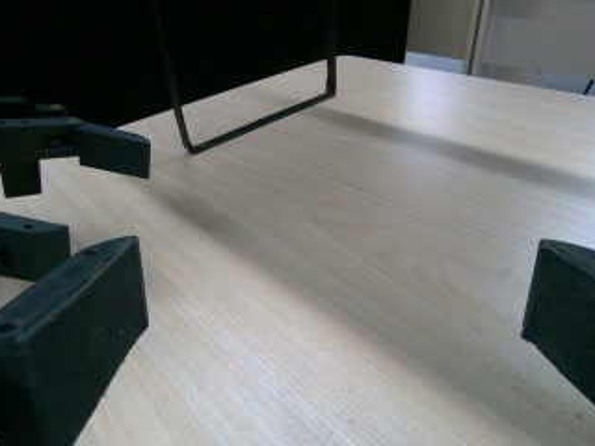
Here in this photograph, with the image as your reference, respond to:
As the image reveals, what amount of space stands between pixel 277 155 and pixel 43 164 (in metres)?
0.216

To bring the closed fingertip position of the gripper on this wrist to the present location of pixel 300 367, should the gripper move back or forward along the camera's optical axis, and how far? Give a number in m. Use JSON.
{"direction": "forward", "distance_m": 0.071}

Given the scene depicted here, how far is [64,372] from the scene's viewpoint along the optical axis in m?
0.064

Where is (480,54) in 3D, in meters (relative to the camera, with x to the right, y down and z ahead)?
(0.720, -0.662, 1.584)

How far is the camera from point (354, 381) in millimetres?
175

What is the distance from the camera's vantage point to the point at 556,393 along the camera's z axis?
6.53 inches

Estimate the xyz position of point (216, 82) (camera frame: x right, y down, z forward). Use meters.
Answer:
(-0.197, -0.342, 0.980)

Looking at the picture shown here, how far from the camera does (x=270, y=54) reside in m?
1.024

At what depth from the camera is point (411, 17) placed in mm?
1707

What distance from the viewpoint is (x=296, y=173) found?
32.7 centimetres

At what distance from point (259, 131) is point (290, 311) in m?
0.241

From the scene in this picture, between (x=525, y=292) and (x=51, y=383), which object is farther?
(x=525, y=292)

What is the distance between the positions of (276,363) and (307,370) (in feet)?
0.050

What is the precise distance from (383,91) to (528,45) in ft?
4.347

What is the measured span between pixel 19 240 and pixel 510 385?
19.8 centimetres

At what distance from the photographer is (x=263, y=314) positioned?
0.687 feet

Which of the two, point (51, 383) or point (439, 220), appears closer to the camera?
point (51, 383)

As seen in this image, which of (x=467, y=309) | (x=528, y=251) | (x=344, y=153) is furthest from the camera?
(x=344, y=153)

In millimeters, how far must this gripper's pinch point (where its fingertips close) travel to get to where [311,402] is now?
88

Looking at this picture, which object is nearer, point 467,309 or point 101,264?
point 101,264

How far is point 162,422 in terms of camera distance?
16.6cm

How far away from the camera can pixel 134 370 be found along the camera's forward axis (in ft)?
0.611

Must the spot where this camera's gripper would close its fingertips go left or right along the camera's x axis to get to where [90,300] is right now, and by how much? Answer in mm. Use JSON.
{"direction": "left", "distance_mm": 45}

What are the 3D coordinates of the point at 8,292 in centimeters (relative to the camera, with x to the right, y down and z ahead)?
(-16.8, 4.0, 23.1)

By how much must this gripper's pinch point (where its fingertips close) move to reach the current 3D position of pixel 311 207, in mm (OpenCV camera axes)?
(2, -20, 175)

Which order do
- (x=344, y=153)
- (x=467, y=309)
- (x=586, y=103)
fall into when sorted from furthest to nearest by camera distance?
(x=586, y=103)
(x=344, y=153)
(x=467, y=309)
